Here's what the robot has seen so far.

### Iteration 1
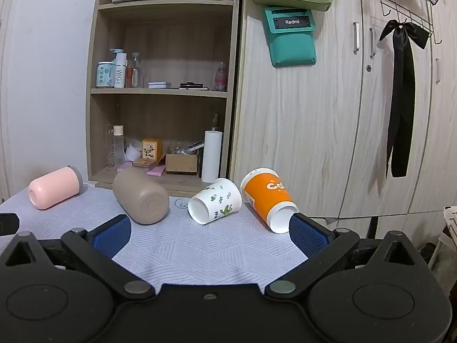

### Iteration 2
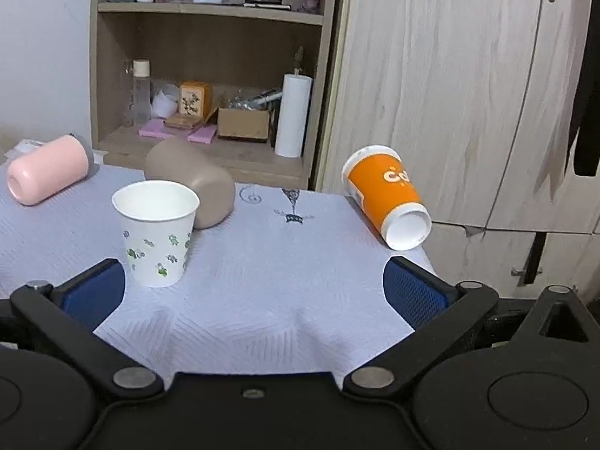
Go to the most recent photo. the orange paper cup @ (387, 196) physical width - 7 centimetres
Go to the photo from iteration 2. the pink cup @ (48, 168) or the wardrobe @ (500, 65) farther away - The wardrobe
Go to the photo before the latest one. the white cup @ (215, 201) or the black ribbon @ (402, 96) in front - The white cup
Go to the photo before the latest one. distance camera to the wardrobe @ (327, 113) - 65 centimetres
